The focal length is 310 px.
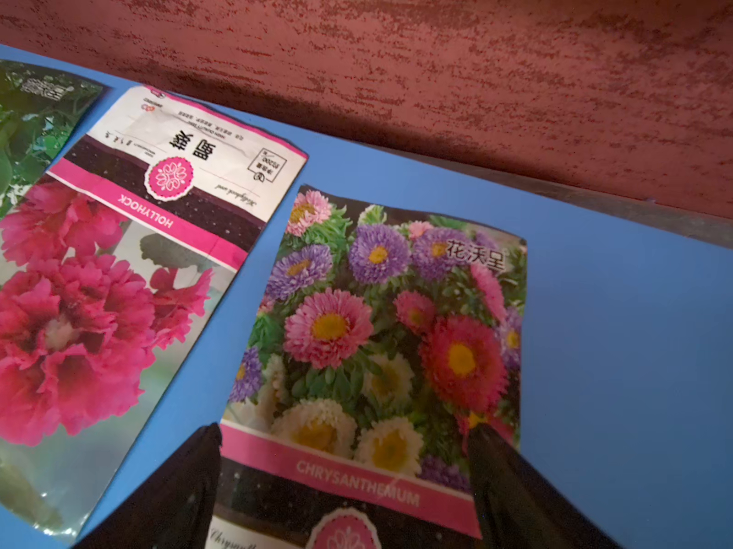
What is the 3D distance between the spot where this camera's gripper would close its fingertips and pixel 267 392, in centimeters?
3.9

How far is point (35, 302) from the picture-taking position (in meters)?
0.118

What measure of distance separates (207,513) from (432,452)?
0.077 m

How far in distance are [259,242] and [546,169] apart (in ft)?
1.154

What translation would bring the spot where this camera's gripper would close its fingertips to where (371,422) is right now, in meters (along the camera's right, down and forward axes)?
(0.010, 0.004, 0.023)

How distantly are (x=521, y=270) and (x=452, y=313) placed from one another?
1.53 inches

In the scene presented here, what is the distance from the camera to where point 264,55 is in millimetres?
298

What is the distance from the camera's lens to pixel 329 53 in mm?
287

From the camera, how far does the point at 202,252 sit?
5.30 inches

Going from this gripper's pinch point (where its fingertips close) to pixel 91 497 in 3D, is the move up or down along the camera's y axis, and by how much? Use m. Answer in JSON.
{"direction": "down", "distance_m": 0.025}

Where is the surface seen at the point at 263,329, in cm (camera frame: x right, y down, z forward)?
(-4.4, 2.2, 12.8)

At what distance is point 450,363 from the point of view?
130mm

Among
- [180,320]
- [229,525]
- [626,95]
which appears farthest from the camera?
[626,95]

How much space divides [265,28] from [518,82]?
0.770ft

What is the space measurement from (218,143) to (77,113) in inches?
3.25

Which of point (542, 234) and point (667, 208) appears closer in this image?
point (542, 234)

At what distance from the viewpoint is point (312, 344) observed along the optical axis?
0.417 feet

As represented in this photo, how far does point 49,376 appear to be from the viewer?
0.360 ft

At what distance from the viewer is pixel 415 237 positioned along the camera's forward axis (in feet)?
0.485

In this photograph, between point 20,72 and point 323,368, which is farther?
point 20,72

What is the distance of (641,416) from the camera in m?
0.130

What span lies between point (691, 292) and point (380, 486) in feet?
0.513

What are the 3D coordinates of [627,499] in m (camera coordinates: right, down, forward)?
(0.092, 0.075, 0.120)

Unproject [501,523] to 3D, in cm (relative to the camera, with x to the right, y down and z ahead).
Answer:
(3.4, 6.0, 8.4)

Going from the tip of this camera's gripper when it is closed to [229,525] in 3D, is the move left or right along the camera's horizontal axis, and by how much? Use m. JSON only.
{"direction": "left", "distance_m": 0.039}

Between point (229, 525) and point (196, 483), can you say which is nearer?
point (196, 483)

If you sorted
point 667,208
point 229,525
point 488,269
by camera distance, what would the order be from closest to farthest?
point 229,525 → point 488,269 → point 667,208
